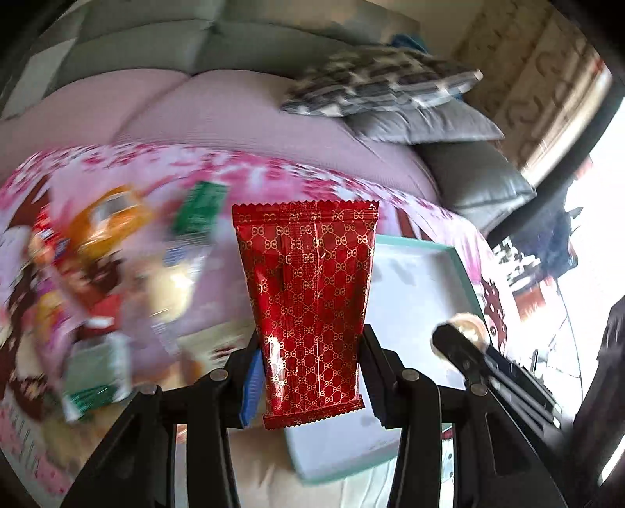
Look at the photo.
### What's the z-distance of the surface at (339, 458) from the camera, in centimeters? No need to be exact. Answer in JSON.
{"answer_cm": 16}

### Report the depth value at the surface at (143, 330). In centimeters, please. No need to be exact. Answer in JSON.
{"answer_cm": 16}

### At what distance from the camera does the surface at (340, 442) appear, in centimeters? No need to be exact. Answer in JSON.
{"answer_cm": 17}

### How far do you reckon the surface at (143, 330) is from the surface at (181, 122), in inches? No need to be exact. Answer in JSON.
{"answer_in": 15}

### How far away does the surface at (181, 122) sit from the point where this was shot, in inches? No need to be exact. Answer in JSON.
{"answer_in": 13}

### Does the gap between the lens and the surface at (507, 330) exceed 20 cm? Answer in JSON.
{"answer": true}

